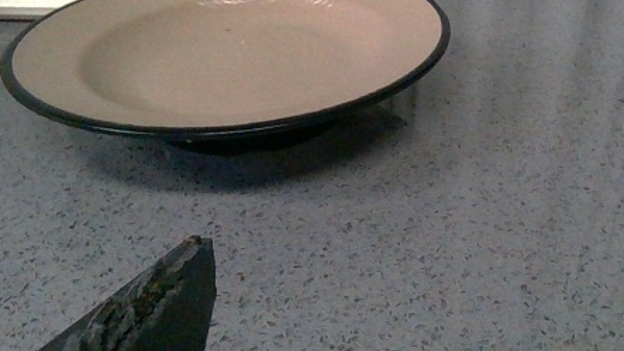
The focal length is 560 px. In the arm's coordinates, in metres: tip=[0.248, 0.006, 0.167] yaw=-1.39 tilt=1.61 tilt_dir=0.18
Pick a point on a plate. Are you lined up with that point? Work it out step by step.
Plate: at (233, 42)
Going straight down, the gripper lands: below the picture
Offset right in the picture: about -0.107 m
Offset up in the picture: about 0.259 m
Picture right, in the arm's axes = (cos(yaw), sin(yaw)) = (cos(-1.39), sin(-1.39)) = (0.180, -0.984)
Picture up, in the arm's axes = (-sin(yaw), cos(yaw)) = (0.984, 0.180)
Move = offset right * picture right + offset up * picture up = -0.107 * (0.180, -0.984) + 0.259 * (0.984, 0.180) = (0.236, 0.152) m
Goal = tip + move = (0.248, 0.006) + (0.236, 0.152) = (0.484, 0.158) m
Length of the move = sqrt(0.236^2 + 0.152^2) = 0.281 m
Lined up (within 0.02 m)? 0.281 >= 0.02, so no
